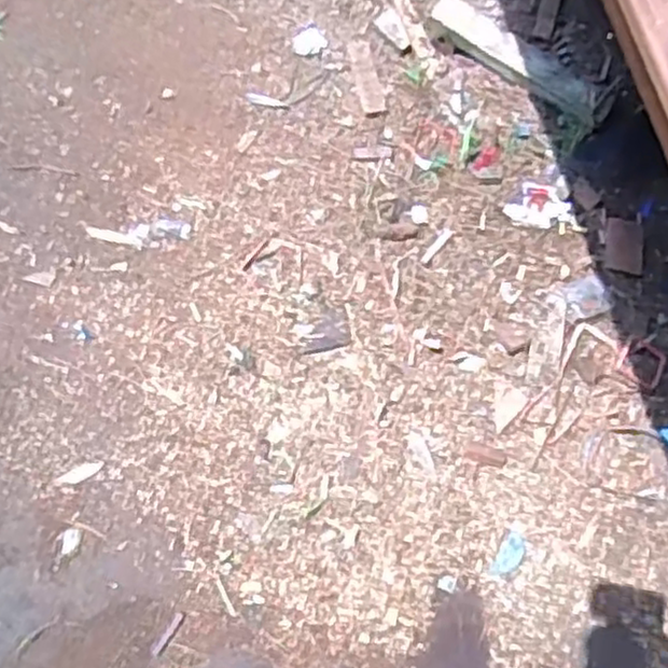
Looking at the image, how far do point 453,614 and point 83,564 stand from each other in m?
0.515

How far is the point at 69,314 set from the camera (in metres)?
1.179

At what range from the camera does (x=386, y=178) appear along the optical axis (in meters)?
1.220

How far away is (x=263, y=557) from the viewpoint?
3.537ft

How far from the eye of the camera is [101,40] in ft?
4.279

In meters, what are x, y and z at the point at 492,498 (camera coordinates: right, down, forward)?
(0.228, 0.235, 1.091)

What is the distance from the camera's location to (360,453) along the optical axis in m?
1.102

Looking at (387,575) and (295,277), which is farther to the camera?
(295,277)

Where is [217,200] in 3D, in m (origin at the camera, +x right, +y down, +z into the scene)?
(-0.182, -0.207, 1.231)

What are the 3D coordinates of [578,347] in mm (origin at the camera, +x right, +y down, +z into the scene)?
(364, 20, 1139)

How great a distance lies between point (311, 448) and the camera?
112.4 centimetres

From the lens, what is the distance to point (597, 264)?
1195mm

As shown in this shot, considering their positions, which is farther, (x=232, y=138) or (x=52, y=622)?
(x=232, y=138)

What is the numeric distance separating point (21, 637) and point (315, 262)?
0.664m

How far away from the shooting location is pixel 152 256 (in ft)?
3.960

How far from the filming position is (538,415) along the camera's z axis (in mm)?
1097

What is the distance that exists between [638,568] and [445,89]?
794mm

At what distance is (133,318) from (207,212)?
7.92 inches

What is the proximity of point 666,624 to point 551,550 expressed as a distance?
0.183 m

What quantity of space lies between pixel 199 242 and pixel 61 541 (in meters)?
0.479

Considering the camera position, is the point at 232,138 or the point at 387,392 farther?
the point at 232,138
